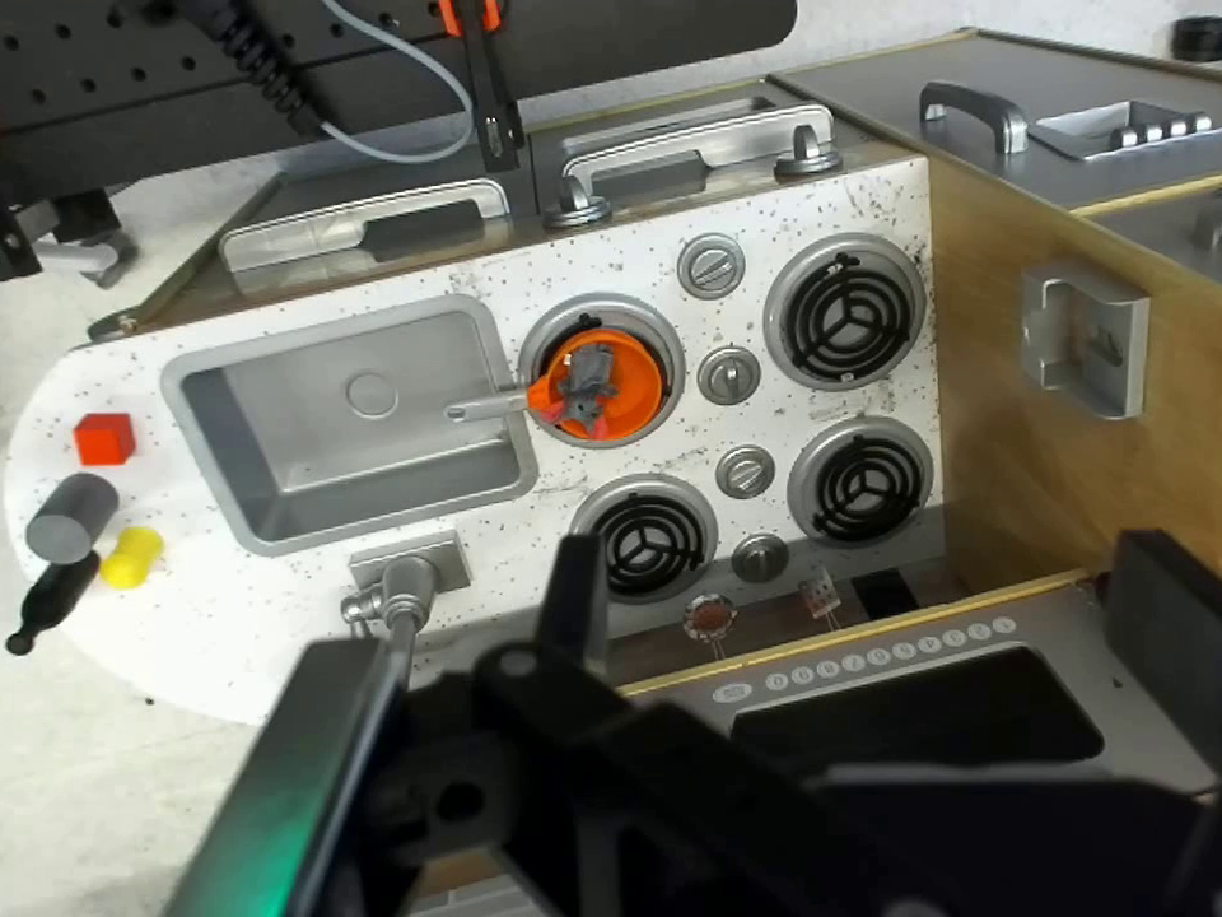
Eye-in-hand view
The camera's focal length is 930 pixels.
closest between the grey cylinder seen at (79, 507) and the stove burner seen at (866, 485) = grey cylinder
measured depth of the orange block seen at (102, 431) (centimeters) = 68
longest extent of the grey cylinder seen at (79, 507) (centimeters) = 7
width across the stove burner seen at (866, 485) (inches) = 4
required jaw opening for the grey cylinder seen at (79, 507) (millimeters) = 44
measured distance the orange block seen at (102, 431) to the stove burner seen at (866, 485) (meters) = 0.61
